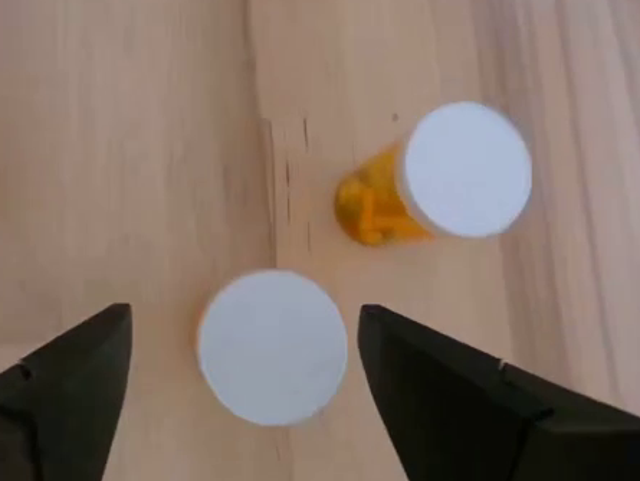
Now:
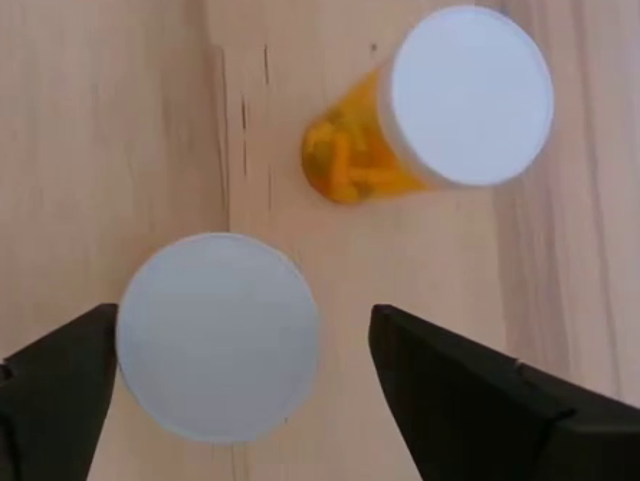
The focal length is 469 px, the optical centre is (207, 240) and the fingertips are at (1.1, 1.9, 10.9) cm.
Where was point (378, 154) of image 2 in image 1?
[398, 210]
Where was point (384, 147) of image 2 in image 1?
[400, 205]
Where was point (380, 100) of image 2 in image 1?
[396, 172]
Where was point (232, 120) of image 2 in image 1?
[278, 177]
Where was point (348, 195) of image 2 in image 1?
[374, 238]
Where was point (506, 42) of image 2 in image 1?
[496, 132]
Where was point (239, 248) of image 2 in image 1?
[282, 279]
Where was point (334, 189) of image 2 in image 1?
[362, 233]
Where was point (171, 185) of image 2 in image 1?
[228, 228]
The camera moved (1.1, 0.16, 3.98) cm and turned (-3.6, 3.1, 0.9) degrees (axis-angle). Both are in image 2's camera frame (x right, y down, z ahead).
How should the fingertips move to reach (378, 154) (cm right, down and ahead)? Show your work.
In image 1: (398, 210)
Lens distortion: small
Corrected for the turn = (398, 210) rotated by (3.6, -3.1, -0.9) degrees = (369, 178)
Shift in y = 178 - 154 = 24 px
Pixels from centre = 178 - 240 = -62 px
Depth = (focal length * move down - pixels from centre * move ahead) / shift = (469 * 0.16 - (-62) * 3.98) / 24 = (75.04 - (-246.76)) / 24 = 321.8 / 24 = 13.4 cm
Right of the camera = (x - centre x) * depth / focal length = (378 - 207) * 13.4 / 469 = 4.9 cm
Down from the camera = (y - centre y) * depth / focal length = (154 - 240) * 13.4 / 469 = -2.5 cm
Offset = (right, down, depth) - fingertips = (4.9, -2.5, 13.4) - (1.1, 1.9, 10.9) = (3.8, -4.4, 2.5) cm
Is that point where the fingertips would close? no
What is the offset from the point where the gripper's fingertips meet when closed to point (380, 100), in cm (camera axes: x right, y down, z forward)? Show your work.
In image 1: (396, 172)
Lens distortion: small
Corrected for the turn = (396, 172) rotated by (3.6, -3.1, -0.9) degrees = (368, 141)
Shift in y = 141 - 100 = 41 px
Pixels from centre = 141 - 240 = -99 px
Depth = (focal length * move down - pixels from centre * move ahead) / shift = (469 * 0.16 - (-99) * 3.98) / 41 = (75.04 - (-394.02)) / 41 = 469.06 / 41 = 11.4 cm
Right of the camera = (x - centre x) * depth / focal length = (380 - 207) * 11.4 / 469 = 4.2 cm
Down from the camera = (y - centre y) * depth / focal length = (100 - 240) * 11.4 / 469 = -3.4 cm
Offset = (right, down, depth) - fingertips = (4.2, -3.4, 11.4) - (1.1, 1.9, 10.9) = (3.1, -5.3, 0.5) cm
Is that point where the fingertips would close? no
